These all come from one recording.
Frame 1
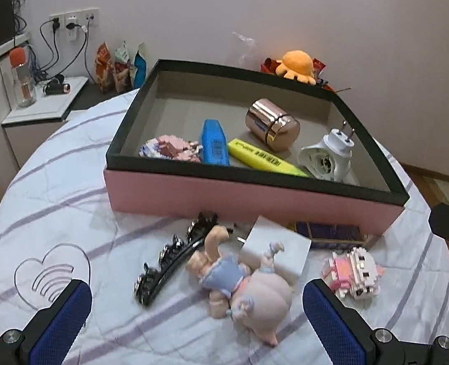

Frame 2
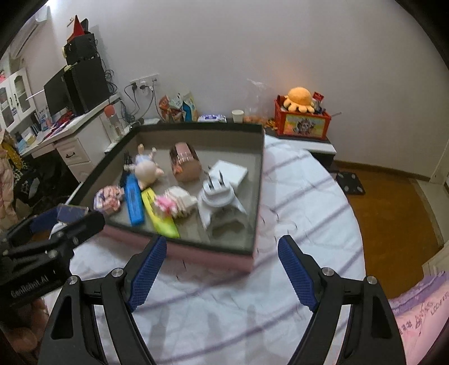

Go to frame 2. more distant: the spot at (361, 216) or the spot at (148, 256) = spot at (361, 216)
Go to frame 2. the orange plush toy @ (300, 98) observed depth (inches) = 31.6
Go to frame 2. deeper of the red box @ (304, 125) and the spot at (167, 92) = spot at (167, 92)
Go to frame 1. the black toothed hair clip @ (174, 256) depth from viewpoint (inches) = 6.9
